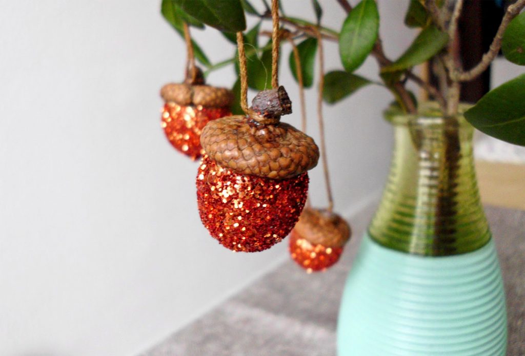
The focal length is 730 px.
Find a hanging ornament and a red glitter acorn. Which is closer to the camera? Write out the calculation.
Hanging ornament: at (318, 224), depth ≈ 23.9 cm
Red glitter acorn: at (255, 174), depth ≈ 17.8 cm
Compare the depths: 17.8 < 23.9
Closer to the camera: red glitter acorn
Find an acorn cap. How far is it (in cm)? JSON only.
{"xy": [259, 148], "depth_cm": 17.7}
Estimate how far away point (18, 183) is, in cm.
30.9
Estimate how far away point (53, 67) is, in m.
0.314
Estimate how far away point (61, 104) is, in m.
0.321
